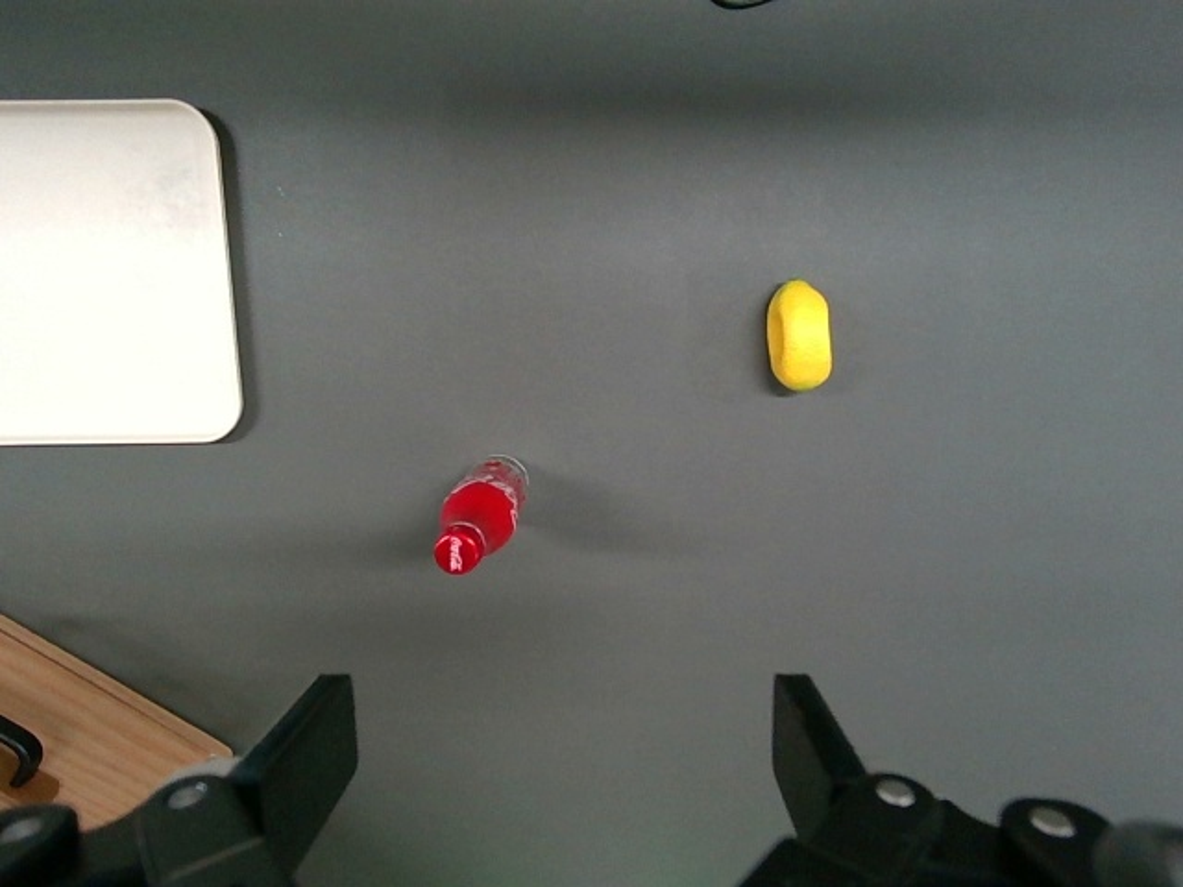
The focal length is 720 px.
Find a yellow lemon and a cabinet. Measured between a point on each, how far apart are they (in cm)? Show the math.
Yellow lemon: at (799, 337), depth ≈ 53.8 cm
Cabinet: at (102, 730), depth ≈ 57.9 cm
Offset in the image plane ≈ 64.2 cm
Depth offset = 57.9 - 53.8 = 4.1 cm
Distance = sqrt(offset in the image plane^2 + depth offset^2) = sqrt(64.2^2 + 4.1^2) = 64.3 cm
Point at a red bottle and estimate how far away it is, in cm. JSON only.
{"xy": [477, 520], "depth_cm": 44.8}
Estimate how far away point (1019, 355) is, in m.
0.592
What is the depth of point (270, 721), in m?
0.640
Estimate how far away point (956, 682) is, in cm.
63.9
